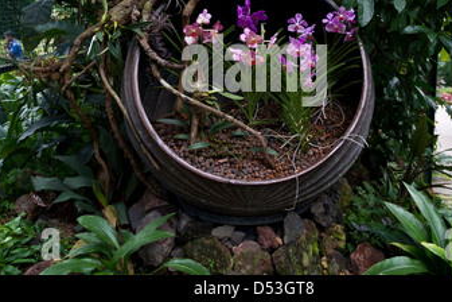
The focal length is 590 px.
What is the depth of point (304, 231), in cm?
273.5
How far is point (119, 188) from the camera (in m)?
3.043
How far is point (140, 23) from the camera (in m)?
2.774
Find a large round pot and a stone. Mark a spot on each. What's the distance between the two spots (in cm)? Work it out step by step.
Large round pot: at (222, 188), depth ≈ 249.6 cm
Stone: at (158, 246), depth ≈ 262.7 cm
Gap in the image plane ≈ 40.5 cm
Depth gap = 262.7 - 249.6 = 13.1 cm
Straight-line distance = √(gap in the image plane² + depth gap²) = √(40.5² + 13.1²) = 42.6 cm
